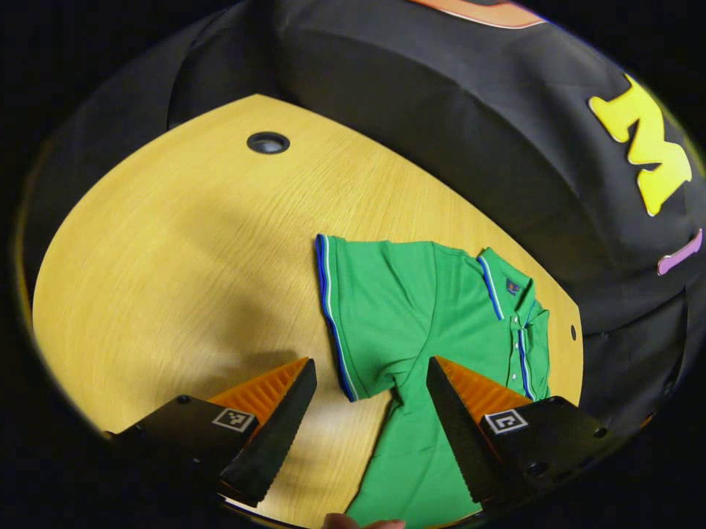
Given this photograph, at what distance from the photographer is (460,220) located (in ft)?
1.064

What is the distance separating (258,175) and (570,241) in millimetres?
570

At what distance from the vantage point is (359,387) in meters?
0.151

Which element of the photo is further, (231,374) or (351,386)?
(351,386)

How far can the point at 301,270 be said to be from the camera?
0.180 meters

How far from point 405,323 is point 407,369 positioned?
0.047 metres

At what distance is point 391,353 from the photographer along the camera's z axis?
178 mm

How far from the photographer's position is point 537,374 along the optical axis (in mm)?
237

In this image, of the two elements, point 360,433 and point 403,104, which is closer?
point 360,433

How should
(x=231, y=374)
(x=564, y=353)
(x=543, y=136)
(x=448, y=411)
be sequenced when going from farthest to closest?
(x=564, y=353) > (x=543, y=136) > (x=231, y=374) > (x=448, y=411)

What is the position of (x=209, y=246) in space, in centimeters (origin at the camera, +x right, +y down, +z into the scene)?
(-10.9, -1.6, 15.4)

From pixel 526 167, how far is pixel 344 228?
1.032ft

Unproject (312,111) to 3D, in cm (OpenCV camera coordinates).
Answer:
(-7.4, -28.3, 30.3)

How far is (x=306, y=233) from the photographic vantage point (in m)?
0.198

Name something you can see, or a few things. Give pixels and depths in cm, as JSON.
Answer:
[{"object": "collar label", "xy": [513, 286], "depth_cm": 30.6}, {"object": "shirt", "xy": [418, 323], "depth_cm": 20.2}]

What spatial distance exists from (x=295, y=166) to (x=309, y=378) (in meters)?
0.228

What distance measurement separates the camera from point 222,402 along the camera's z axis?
78 millimetres

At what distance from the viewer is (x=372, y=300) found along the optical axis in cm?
19.5
